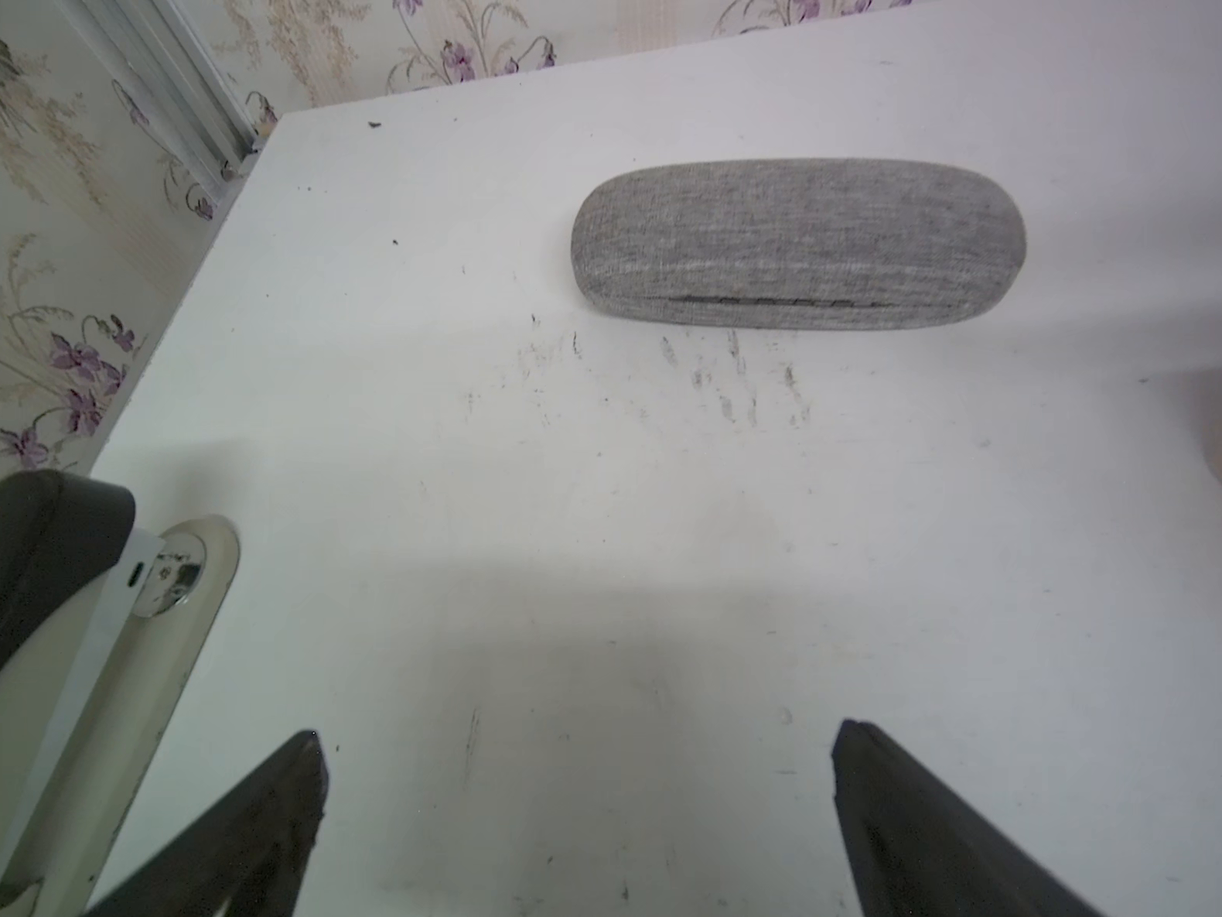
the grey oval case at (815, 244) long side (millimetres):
155
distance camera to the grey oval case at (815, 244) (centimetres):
17.8
